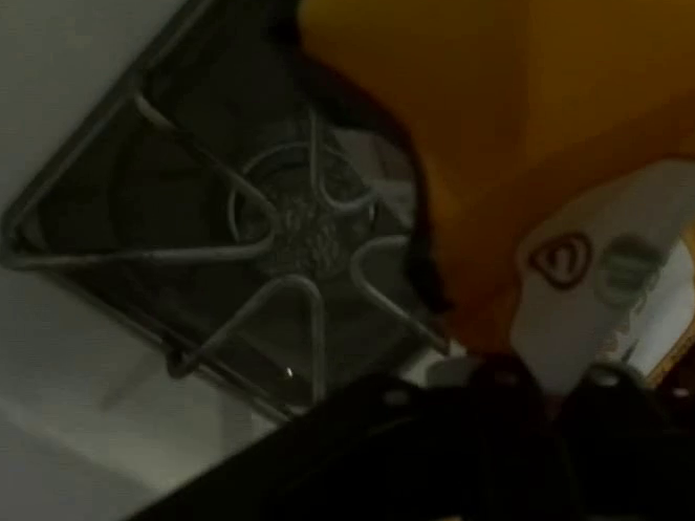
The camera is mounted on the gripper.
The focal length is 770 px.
I'd like the distance from the camera to pixel x=117, y=115. Measure in cm. 36.3cm
Please tell me the depth of pixel x=324, y=270 as seen from the camera. Measure in cm. 40.9cm
Need depth of pixel x=40, y=218 from the camera. Measure in cm. 38.1cm
Is the separation between pixel x=123, y=221 and the camera under 20cm? No
